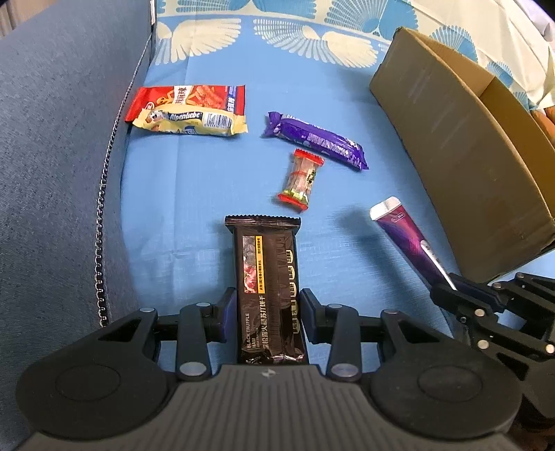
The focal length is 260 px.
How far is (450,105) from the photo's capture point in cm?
21.1

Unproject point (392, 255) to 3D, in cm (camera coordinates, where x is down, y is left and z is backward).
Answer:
(2.3, -11.6, -22.7)

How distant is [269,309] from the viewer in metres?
0.146

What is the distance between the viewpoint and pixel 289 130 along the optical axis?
0.259 metres

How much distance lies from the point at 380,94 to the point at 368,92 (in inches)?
0.97

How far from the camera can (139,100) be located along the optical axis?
0.261 m

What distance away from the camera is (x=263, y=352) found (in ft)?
0.443

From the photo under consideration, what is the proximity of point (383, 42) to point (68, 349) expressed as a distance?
29.02 inches

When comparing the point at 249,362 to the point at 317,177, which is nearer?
the point at 249,362

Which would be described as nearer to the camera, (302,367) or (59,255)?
(302,367)

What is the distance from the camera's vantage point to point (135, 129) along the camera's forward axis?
0.254 metres

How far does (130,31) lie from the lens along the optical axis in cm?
21.5

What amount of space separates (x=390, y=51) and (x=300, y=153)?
0.806ft

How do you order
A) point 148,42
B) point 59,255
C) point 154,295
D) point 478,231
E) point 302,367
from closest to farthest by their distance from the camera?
point 302,367 → point 59,255 → point 154,295 → point 478,231 → point 148,42

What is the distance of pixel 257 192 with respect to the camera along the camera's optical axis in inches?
9.28

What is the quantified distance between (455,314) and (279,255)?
0.454ft

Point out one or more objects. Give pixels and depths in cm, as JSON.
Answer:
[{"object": "blue seat cover", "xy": [194, 194], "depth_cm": 22.5}, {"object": "box wall", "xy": [461, 156], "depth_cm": 21.4}, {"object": "black cracker pack", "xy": [266, 278], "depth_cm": 15.5}, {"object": "purple bar", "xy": [316, 141], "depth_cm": 25.9}, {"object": "small red-ended snack", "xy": [301, 180], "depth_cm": 23.2}]

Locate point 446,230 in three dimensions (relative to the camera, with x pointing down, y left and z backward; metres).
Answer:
(-0.002, -0.207, -0.254)
